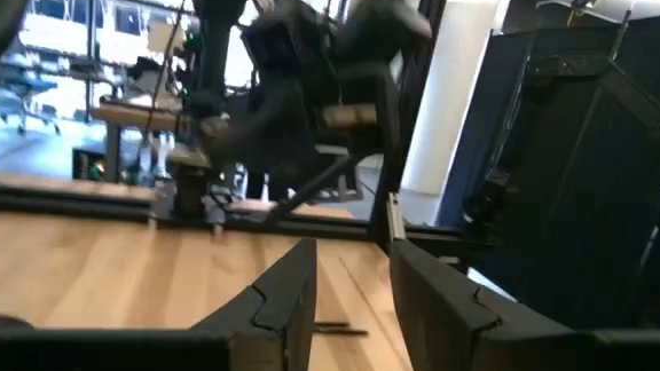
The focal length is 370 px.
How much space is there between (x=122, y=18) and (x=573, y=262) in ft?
14.165

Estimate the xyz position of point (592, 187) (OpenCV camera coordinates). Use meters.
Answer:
(1.348, 0.010, 1.918)

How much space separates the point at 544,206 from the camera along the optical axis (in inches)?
85.26

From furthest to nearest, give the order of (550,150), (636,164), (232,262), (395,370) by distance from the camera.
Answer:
(550,150) > (636,164) > (232,262) > (395,370)

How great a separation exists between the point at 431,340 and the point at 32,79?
469.1 cm

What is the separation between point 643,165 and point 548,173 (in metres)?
0.497

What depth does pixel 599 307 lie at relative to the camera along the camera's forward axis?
1821mm

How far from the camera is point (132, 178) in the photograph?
7.475ft

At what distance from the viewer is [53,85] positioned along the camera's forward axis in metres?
3.624

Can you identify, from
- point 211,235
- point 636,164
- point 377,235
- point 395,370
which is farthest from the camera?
point 636,164

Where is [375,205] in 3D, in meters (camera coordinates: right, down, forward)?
(0.088, 0.040, 0.731)

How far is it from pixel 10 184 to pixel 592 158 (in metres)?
2.331

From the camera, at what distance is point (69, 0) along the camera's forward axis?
3.543 meters

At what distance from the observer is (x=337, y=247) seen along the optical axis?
68.8cm

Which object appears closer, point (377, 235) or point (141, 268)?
point (141, 268)

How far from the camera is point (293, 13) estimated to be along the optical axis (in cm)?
27.7

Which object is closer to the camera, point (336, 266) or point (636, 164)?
point (336, 266)

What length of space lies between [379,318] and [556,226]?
1.982m

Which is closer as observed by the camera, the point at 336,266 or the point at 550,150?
the point at 336,266

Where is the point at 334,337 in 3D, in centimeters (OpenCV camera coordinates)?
(0.4, 18.1, 43.7)

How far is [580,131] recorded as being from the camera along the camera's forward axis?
2032 millimetres

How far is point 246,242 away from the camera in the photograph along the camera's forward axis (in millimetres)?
634

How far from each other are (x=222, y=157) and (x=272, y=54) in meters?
0.089
